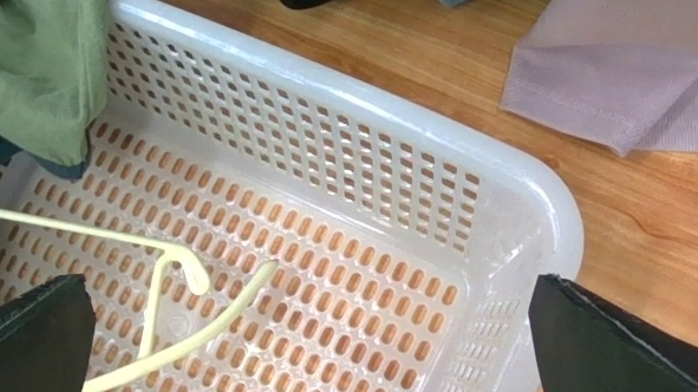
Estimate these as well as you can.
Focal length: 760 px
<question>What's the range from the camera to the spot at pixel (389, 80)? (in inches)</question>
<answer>The z-distance from the camera to the spot at pixel (389, 80) is 17.2 in.</answer>
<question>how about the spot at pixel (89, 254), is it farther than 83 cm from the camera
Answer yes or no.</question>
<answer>No.</answer>
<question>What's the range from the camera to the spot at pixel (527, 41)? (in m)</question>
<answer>Measured from the camera, the spot at pixel (527, 41) is 0.399 m away.</answer>
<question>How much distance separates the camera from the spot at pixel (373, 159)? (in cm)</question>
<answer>The range from the camera to the spot at pixel (373, 159) is 34.7 cm.</answer>
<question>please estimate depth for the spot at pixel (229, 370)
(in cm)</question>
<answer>The range from the camera to the spot at pixel (229, 370) is 40.4 cm.</answer>
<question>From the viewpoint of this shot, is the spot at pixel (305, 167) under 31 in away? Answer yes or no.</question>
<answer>Yes.</answer>
